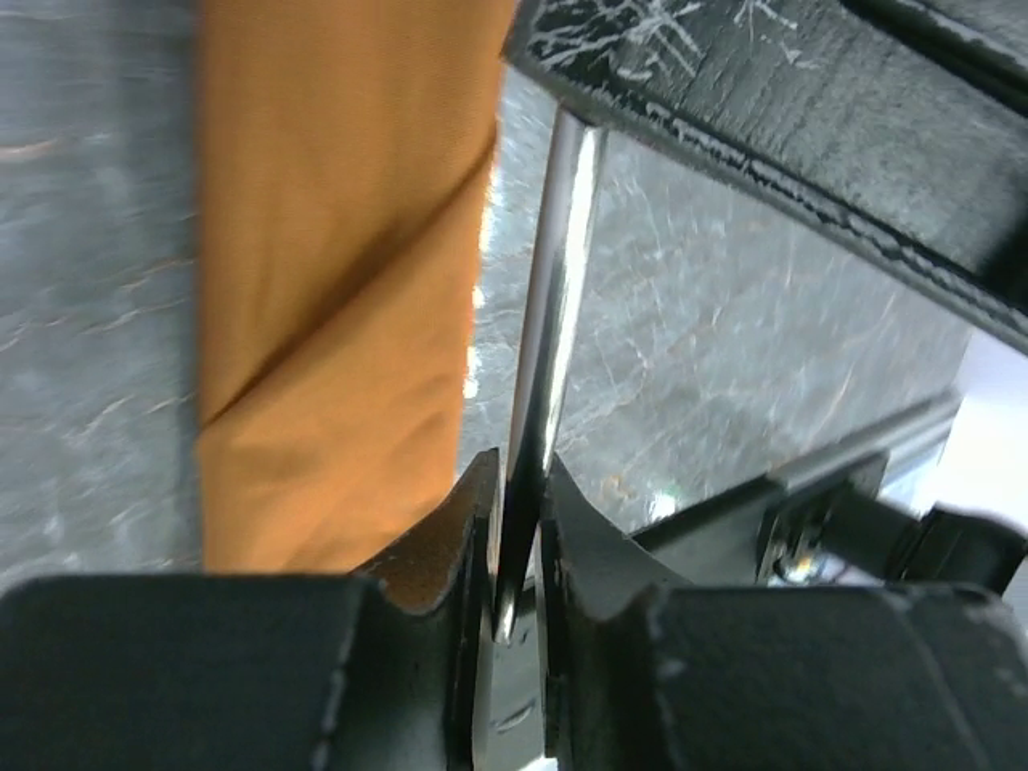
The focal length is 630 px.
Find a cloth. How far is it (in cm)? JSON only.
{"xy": [347, 113], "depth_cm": 16.0}
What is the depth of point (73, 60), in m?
0.135
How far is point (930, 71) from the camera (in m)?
0.071
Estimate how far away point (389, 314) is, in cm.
18.4
